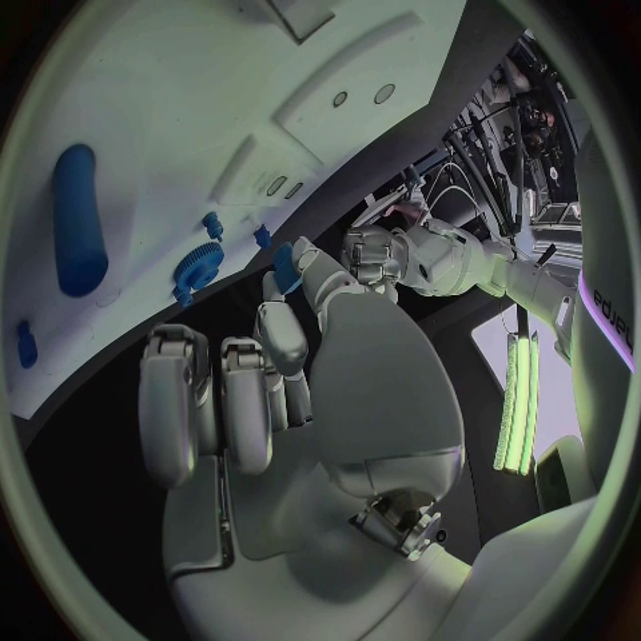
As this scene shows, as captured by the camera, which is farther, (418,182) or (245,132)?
(418,182)

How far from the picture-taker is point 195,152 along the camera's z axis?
71 millimetres

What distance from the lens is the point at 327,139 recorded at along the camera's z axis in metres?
0.129

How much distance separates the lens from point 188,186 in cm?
8.7

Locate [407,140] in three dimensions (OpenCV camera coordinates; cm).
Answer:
(17.5, -27.4, 25.2)

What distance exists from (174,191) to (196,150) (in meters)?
0.027

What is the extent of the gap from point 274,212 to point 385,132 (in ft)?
0.592

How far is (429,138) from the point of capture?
0.949ft

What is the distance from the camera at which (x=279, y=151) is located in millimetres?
114

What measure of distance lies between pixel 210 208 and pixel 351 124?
5.48 inches

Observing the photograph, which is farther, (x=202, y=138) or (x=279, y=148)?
(x=279, y=148)

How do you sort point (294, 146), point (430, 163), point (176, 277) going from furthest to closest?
1. point (430, 163)
2. point (176, 277)
3. point (294, 146)

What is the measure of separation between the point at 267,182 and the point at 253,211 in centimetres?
5.0

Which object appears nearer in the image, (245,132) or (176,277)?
(245,132)

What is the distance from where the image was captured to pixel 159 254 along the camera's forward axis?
0.111m

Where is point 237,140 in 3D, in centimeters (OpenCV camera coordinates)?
(-5.0, -9.0, 8.5)

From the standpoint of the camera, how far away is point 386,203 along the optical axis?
125.2cm

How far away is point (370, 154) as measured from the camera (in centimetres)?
23.2

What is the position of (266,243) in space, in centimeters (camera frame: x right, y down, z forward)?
(-6.8, -8.3, 23.3)

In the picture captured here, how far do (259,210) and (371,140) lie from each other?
0.161 m

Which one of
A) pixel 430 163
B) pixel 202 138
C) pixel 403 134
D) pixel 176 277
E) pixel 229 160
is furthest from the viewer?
pixel 430 163

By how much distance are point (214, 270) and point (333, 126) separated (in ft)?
0.542

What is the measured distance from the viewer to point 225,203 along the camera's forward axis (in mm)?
120
